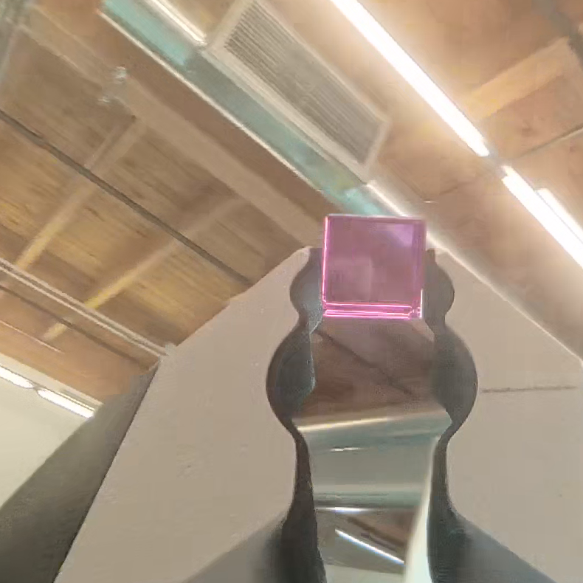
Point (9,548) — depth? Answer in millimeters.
73 millimeters.

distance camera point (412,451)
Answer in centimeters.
449.2 centimeters.

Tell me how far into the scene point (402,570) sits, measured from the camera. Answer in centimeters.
421.4 centimeters.

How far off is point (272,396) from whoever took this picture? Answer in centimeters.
9.1 centimeters.

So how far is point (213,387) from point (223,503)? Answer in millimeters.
23 millimeters.

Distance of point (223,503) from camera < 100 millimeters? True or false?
True.

